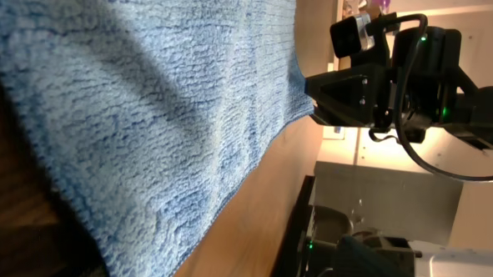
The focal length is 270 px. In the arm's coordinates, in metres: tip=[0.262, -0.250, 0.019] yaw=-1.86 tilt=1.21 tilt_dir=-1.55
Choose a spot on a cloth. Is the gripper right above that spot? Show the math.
Cloth: at (153, 84)
Going straight down, the gripper lands at: (162, 231)
Gap right in the image ≈ -0.002 m
Gap up in the image ≈ 0.056 m
Image right, in the arm's axes = (cos(yaw), sin(yaw)) = (cos(-1.86), sin(-1.86)) = (-0.285, -0.958)
Image up, in the arm's axes = (-sin(yaw), cos(yaw)) = (0.958, -0.285)
Move = gap right · image right + gap up · image up = -0.002 · (-0.285, -0.958) + 0.056 · (0.958, -0.285) = (0.054, -0.014) m
Goal = tip + move = (0.262, -0.250) + (0.054, -0.014) = (0.316, -0.264) m
Distance to move = √(0.054² + (-0.014)²) = 0.056 m
Lined up (within 0.02 m)? 0.056 ≥ 0.02, so no
